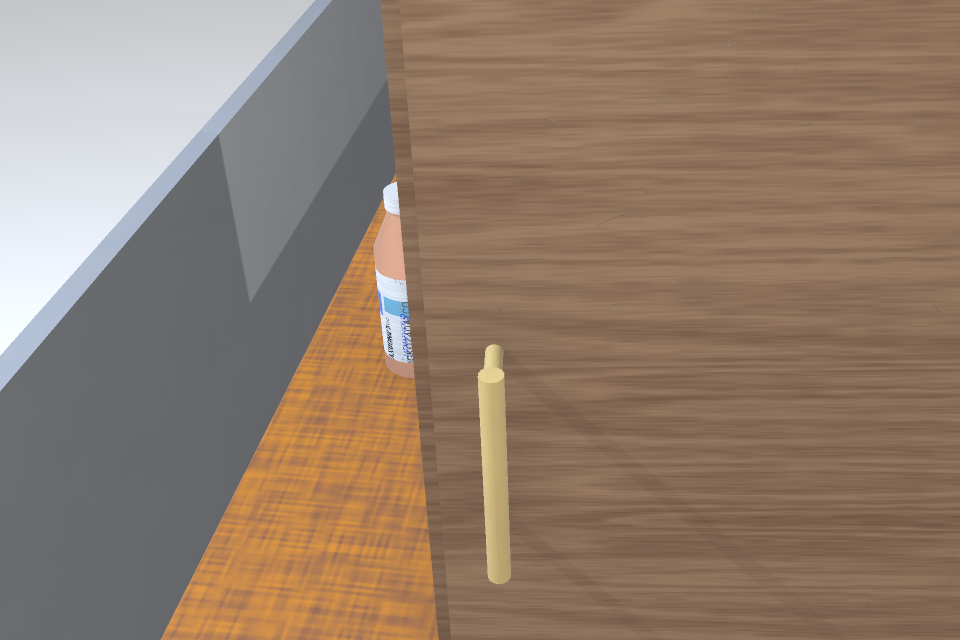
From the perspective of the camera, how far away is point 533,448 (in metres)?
0.509

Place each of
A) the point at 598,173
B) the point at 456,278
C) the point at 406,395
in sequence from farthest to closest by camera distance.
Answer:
the point at 406,395 → the point at 456,278 → the point at 598,173

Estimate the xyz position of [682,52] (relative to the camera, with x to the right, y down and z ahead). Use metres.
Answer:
(0.073, -0.097, 0.400)

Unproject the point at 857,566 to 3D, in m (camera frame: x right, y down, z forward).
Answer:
(0.185, 0.121, 0.542)

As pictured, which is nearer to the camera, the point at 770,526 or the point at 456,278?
the point at 456,278

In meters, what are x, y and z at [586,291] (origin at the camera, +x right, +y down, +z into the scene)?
(0.044, -0.012, 0.459)

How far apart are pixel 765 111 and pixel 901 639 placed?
0.310 metres

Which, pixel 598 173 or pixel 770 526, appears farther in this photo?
pixel 770 526

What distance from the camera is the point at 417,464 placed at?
2.661ft

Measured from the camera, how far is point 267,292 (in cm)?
113.5

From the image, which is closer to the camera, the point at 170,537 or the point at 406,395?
the point at 406,395

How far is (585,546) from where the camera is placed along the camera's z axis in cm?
54.2

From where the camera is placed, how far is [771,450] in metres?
0.503

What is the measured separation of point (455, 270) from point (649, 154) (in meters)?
0.093

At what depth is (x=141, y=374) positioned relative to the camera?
867 mm

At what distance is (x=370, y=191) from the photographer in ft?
4.945

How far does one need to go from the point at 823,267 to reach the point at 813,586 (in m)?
0.188

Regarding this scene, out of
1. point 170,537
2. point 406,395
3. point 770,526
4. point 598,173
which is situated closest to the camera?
point 598,173

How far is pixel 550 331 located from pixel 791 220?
109mm

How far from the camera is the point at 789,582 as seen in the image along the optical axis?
0.550m

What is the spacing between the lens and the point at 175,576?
0.953 meters

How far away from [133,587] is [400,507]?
0.254 m

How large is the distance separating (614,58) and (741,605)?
300mm
